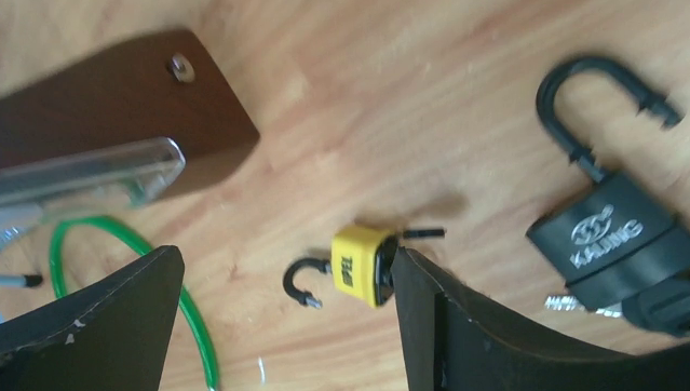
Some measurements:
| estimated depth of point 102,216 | 46 centimetres |
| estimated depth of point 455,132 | 26 centimetres |
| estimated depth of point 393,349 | 33 centimetres |
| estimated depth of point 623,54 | 22 centimetres |
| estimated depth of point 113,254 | 48 centimetres |
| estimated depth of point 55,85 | 24 centimetres |
